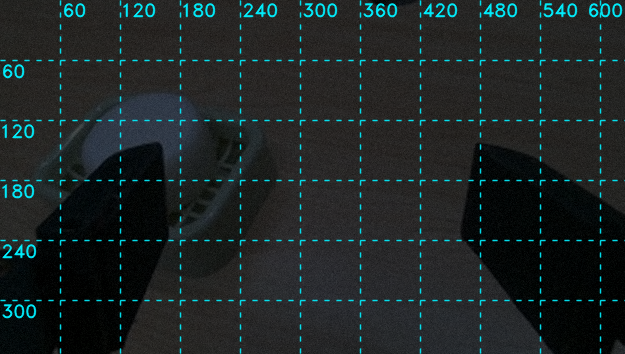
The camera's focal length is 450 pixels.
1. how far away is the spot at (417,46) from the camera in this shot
About 12.7 inches.
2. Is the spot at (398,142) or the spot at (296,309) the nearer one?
The spot at (296,309).
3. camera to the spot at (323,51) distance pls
About 13.1 inches.
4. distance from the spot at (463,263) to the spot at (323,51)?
About 7.4 inches.
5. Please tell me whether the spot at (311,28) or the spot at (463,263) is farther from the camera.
The spot at (311,28).
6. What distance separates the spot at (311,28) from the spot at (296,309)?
About 9.1 inches.
